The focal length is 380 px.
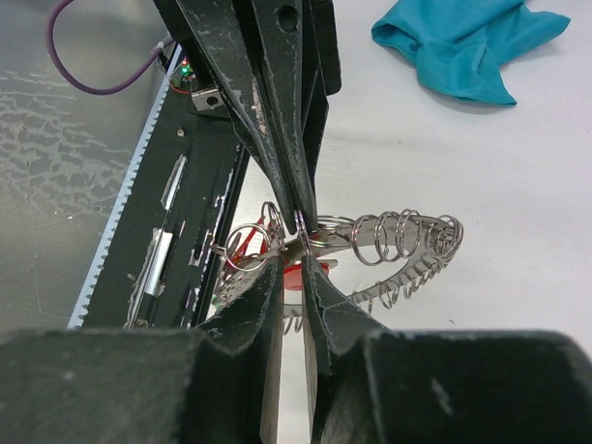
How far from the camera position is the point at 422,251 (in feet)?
0.61

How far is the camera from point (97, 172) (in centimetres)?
45.4

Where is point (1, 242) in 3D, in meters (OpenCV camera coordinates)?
(-0.335, 0.023, 0.426)

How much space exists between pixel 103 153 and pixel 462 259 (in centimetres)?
43.9

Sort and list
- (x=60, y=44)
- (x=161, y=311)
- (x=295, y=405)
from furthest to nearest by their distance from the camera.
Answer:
1. (x=60, y=44)
2. (x=161, y=311)
3. (x=295, y=405)

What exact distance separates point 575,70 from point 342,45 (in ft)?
0.99

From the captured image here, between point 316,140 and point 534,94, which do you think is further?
point 534,94

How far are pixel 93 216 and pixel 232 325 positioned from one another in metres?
0.42

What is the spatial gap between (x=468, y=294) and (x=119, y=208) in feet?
1.30

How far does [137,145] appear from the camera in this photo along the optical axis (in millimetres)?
465

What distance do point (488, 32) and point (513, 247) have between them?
0.966 feet

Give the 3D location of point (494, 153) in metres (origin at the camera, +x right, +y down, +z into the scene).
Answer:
(0.236, -0.081, 0.443)

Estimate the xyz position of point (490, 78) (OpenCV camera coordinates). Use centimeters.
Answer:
(24.4, -17.9, 46.6)

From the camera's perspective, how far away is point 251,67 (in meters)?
0.14

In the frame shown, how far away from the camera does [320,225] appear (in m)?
0.16

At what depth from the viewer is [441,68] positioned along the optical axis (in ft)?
1.52

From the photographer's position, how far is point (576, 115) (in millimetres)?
456

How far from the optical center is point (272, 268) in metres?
0.13

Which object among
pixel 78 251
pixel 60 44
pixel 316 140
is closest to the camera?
pixel 316 140

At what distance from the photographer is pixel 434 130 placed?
457mm

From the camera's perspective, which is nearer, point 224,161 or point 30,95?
point 224,161

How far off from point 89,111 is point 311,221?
45.4 cm

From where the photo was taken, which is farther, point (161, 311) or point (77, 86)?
point (77, 86)
